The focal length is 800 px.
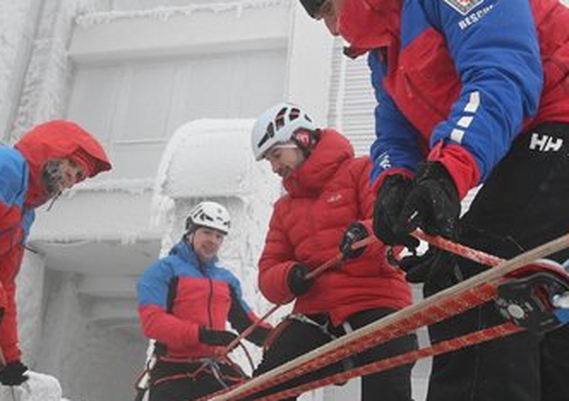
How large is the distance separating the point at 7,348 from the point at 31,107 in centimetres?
936

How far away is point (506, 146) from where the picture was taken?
70.0 inches

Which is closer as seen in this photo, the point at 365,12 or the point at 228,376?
the point at 365,12

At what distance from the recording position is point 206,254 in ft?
17.2

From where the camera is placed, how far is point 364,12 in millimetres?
2218

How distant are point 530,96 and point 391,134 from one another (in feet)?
2.34

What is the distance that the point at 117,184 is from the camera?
11.7 m

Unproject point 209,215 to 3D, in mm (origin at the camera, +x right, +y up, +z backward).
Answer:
(-479, -88, -5226)

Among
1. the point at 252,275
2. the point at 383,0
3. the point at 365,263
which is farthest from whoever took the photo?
the point at 252,275

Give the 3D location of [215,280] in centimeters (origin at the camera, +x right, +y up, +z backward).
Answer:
(-44, -50, -519)

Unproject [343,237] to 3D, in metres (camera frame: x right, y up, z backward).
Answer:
(0.25, -0.15, -3.46)

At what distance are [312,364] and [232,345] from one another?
2619 millimetres

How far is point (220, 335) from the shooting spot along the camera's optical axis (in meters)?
4.80

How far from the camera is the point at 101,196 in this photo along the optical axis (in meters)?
11.7

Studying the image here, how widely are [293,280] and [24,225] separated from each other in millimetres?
1513

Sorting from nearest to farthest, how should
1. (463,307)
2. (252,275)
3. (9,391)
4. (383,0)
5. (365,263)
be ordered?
(463,307) < (383,0) < (365,263) < (9,391) < (252,275)

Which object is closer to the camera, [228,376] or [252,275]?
[228,376]

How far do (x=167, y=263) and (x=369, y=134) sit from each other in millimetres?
4404

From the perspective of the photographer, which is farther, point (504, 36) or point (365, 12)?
point (365, 12)

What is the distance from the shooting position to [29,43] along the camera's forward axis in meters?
13.2

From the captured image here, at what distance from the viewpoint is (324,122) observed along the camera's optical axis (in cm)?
942

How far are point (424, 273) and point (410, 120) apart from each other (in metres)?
0.46

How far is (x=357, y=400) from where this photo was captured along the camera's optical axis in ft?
28.5
